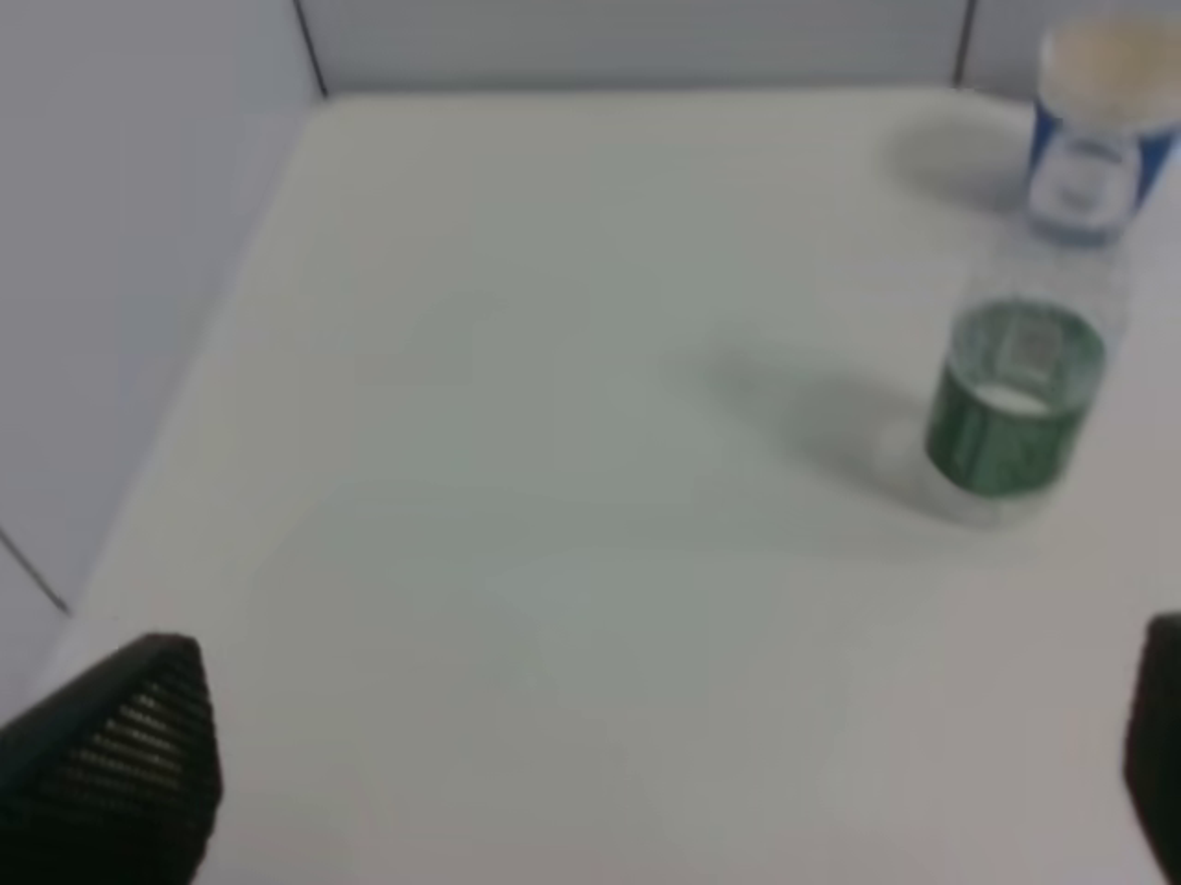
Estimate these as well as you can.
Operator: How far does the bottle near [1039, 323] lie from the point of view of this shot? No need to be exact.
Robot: roughly 39 centimetres
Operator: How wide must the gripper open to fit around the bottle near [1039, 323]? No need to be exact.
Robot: roughly 5 centimetres
